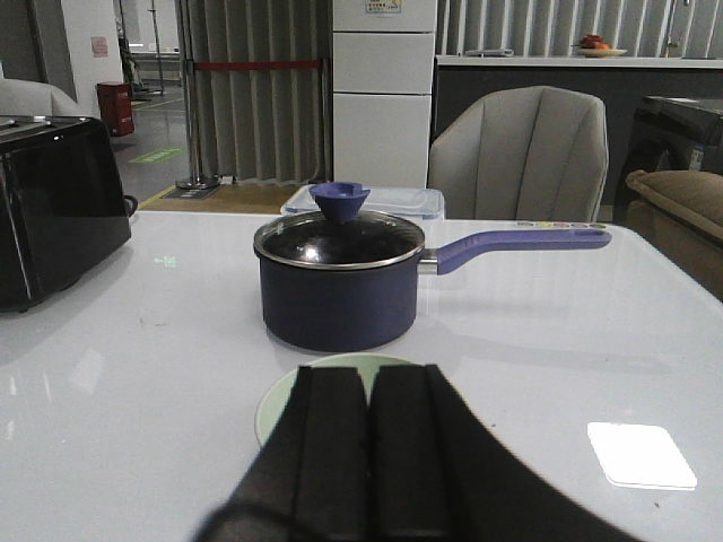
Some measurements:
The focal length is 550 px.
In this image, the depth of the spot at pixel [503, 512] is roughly 2.8 in.
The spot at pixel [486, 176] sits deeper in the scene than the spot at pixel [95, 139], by 36.3 in.
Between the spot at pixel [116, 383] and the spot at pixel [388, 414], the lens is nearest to the spot at pixel [388, 414].
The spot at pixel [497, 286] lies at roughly 27.1 in from the camera.
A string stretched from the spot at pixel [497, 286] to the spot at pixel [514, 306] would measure 2.2 in.
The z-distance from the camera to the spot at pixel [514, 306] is 25.0 in.
